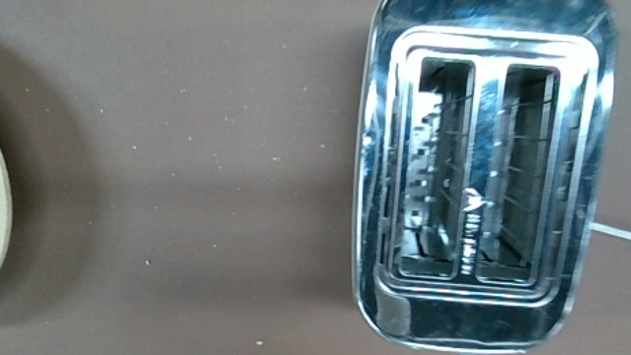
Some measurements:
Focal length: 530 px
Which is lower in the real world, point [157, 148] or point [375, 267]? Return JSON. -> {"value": "point [157, 148]"}
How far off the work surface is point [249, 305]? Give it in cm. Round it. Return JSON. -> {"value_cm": 0}
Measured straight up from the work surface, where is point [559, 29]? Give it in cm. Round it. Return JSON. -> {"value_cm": 18}
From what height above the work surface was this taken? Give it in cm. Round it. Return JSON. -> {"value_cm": 52}
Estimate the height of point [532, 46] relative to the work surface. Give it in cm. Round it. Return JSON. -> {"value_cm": 18}
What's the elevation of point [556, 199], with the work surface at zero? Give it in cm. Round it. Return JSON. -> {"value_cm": 18}
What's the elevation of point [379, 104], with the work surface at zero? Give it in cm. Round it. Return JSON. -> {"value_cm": 18}
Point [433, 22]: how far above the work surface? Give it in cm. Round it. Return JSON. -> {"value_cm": 18}
